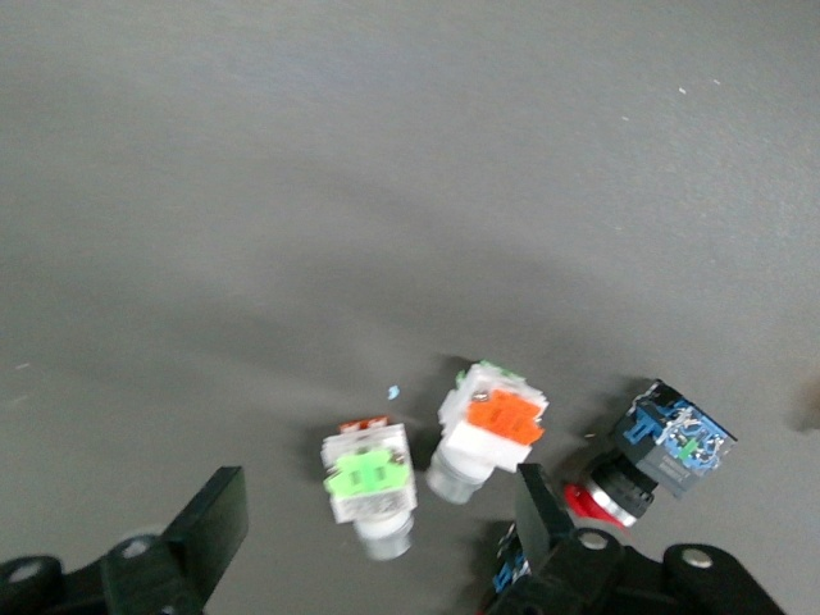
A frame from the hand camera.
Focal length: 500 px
You're looking through the wrist camera. How would you move to aim straight at the orange-red-faced button @ (493, 424)? Measure in inches.
Answer:
Right 1.8 inches; up 0.4 inches.
Left/right offset of the green-faced button @ (369, 481) with respect to the end effector? Measure in inches.
Answer:
Left 0.4 inches.
Distance from the jaw tips to the orange-red-faced button @ (493, 424) along the approach axis? Measure in inches.
Answer:
2.1 inches.
How far past the fingertips, in the pointing direction, is the green-faced button @ (369, 481)? Measure in inches.
Answer:
2.2 inches.
